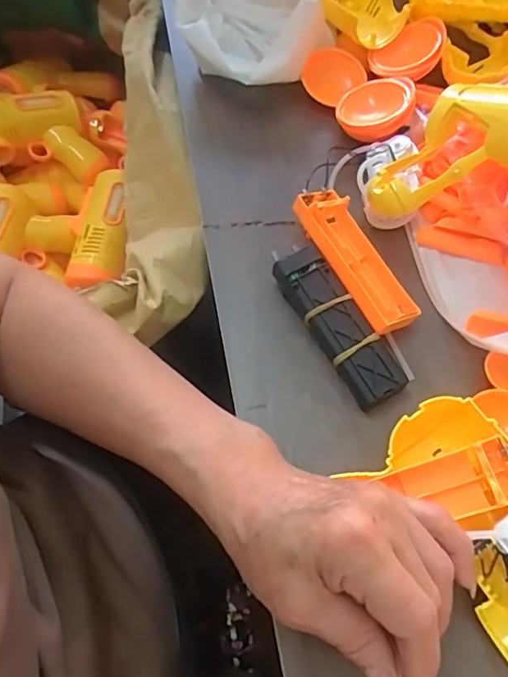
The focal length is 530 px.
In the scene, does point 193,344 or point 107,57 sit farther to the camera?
point 107,57

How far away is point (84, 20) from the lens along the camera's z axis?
65.6cm

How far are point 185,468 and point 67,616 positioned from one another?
0.111 meters

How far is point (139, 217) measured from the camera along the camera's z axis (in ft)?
1.567

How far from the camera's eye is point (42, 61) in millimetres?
669

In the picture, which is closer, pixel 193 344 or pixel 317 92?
pixel 317 92

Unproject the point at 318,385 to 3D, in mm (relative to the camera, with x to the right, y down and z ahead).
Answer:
(41, 29, 333)

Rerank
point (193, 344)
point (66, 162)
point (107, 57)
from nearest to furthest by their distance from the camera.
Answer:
point (193, 344), point (66, 162), point (107, 57)

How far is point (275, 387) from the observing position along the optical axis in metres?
0.334

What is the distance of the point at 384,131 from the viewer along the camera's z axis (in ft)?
1.259

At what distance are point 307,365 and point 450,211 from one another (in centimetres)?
15.1

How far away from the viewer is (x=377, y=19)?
443 mm

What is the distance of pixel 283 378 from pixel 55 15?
22.47 inches

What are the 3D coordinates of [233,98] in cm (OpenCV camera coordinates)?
(-1.7, -20.2, 43.7)

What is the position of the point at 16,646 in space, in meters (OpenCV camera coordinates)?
(-0.094, 0.122, 0.225)

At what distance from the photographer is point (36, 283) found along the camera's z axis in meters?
0.312

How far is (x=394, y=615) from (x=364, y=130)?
31.9 centimetres

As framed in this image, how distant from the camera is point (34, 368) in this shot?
0.296m

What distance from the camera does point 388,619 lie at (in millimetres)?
205

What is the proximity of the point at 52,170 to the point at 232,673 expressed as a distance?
1.809 feet

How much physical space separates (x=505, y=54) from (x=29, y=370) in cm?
44.1

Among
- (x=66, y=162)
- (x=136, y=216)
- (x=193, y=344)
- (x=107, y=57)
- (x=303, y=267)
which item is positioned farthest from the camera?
(x=107, y=57)

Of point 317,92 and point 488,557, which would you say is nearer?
point 488,557
